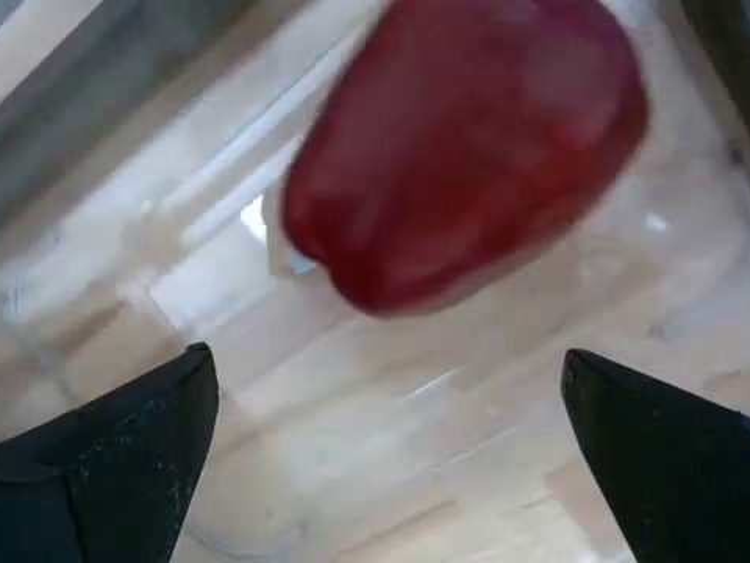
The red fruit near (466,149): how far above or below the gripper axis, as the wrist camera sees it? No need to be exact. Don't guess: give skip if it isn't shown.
Target offset 4 cm up.
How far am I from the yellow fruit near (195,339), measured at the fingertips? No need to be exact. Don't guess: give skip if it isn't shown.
skip
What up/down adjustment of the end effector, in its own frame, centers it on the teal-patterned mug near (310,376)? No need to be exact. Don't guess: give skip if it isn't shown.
skip
